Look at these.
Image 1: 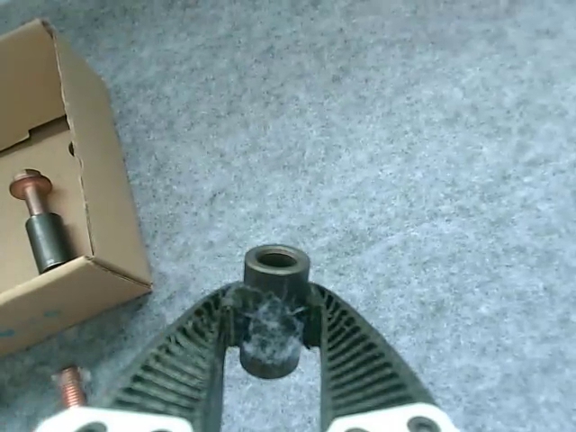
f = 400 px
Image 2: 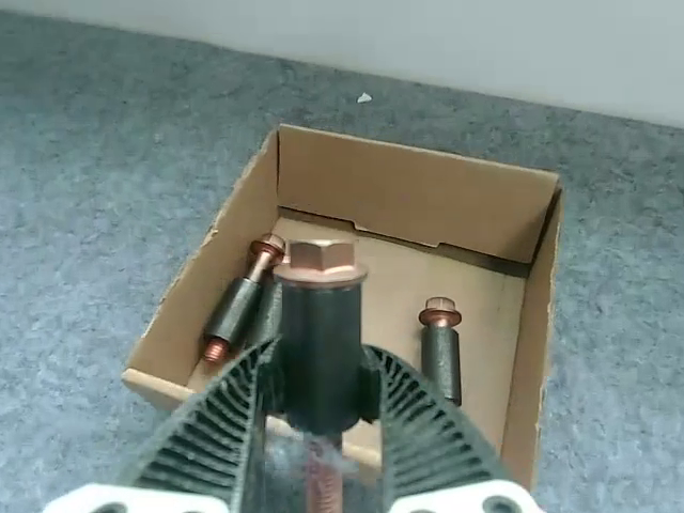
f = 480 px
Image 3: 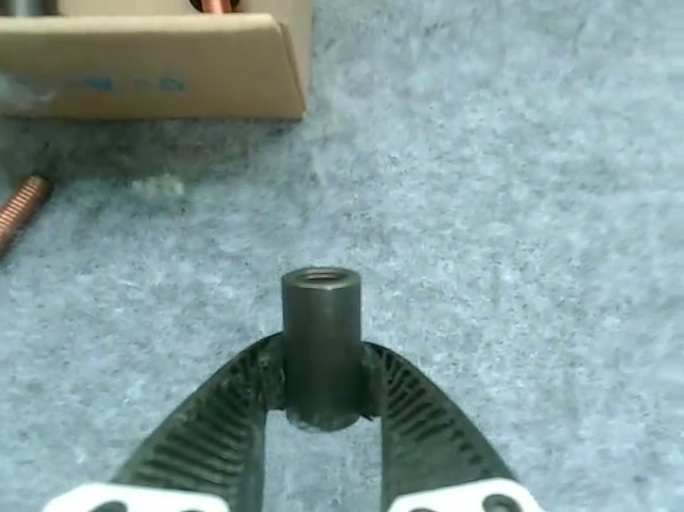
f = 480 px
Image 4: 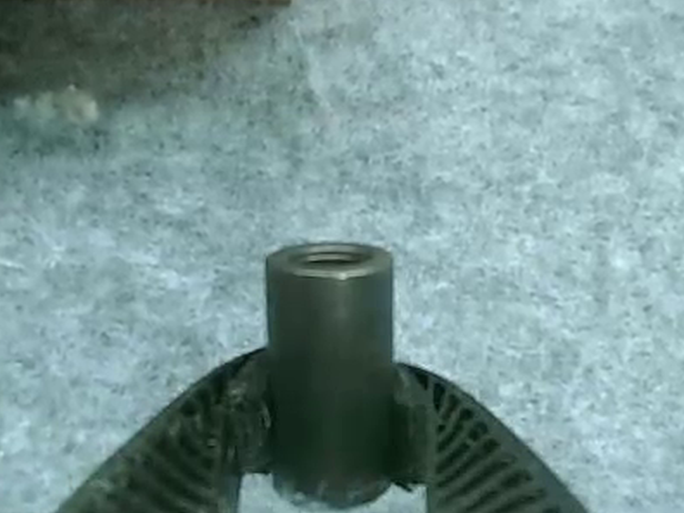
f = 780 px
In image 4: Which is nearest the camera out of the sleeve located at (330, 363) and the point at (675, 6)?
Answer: The sleeve located at (330, 363).
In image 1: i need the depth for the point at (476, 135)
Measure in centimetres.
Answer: 20.6cm.
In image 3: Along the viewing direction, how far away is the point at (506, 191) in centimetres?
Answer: 16.6cm.
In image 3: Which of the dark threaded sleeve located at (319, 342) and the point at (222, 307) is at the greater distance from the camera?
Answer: The point at (222, 307).
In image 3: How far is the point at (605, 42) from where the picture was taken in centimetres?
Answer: 17.4cm.
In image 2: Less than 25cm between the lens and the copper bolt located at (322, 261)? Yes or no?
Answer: Yes.
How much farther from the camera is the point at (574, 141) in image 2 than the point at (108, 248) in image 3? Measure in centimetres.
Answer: 16.1cm.
